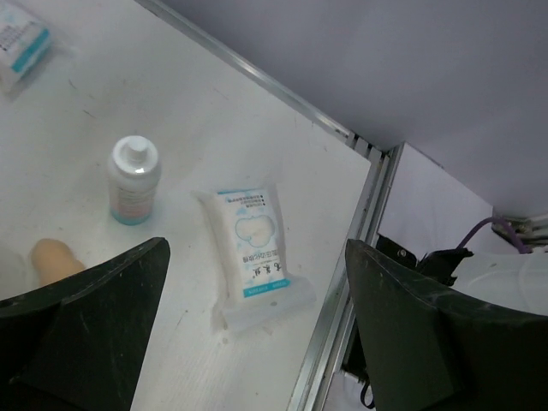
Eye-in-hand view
> fingertips to the small white bottle, forward component along the tool axis only? Reply in plain English.
Along where the gripper points, the separation between its tips and the small white bottle is 10.8 cm.
> How far apart sideways are the gripper tips and the small white bottle, and in what direction? Reply in plain English.
The lateral move that lines the hand up with the small white bottle is 9.8 cm left.
